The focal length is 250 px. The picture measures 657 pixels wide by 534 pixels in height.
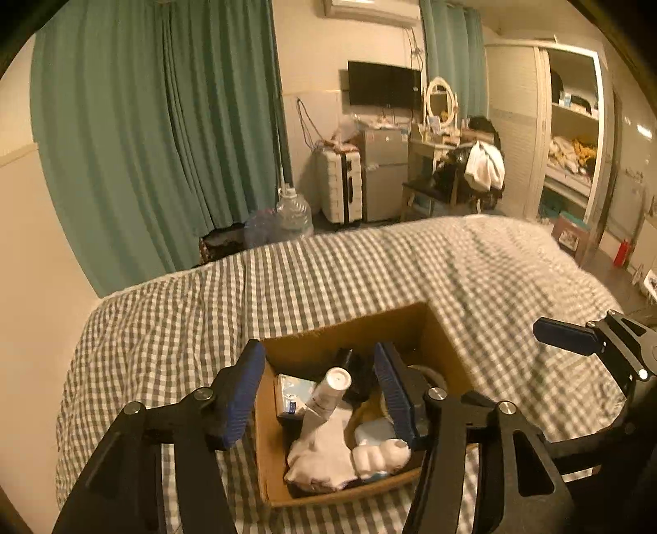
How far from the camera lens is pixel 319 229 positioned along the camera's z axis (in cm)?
204.4

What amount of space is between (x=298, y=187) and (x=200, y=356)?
203.7 cm

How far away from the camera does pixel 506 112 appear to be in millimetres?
1699

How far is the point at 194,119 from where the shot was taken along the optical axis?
5.093ft

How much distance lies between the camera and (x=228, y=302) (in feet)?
1.486

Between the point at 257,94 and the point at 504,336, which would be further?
the point at 257,94

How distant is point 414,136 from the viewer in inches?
76.77

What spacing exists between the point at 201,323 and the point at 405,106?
8.034 feet

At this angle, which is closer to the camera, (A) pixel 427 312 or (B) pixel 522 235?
(A) pixel 427 312

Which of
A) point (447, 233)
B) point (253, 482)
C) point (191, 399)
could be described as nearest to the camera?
point (191, 399)

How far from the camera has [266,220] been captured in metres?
1.820

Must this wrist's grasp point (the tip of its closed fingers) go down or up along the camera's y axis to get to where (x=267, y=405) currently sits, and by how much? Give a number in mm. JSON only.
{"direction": "down", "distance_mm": 101}

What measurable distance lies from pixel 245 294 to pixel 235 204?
1.875 metres

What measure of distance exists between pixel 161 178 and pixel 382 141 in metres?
1.635

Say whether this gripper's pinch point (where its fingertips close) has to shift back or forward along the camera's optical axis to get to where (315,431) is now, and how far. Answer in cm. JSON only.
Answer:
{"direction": "forward", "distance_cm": 11.8}

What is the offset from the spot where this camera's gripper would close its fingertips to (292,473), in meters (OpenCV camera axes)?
(-0.028, 0.162, 0.073)

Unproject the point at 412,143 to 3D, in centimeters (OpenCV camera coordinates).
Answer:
(82.6, -124.4, 192.9)

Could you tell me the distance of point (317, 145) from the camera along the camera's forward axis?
6.447 ft

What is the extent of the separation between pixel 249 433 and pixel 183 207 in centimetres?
191.6

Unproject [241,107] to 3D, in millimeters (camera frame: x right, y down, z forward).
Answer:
(-642, -1421, 1627)

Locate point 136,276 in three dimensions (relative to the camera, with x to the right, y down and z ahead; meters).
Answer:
(-0.868, -0.025, 0.963)

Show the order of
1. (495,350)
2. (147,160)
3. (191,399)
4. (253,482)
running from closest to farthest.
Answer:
(191,399), (253,482), (495,350), (147,160)

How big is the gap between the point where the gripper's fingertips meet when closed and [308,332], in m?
0.164

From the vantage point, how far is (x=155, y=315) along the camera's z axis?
41.2 cm

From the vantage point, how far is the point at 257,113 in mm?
1707

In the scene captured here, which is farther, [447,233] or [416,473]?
[447,233]

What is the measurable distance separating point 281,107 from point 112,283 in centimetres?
179.8
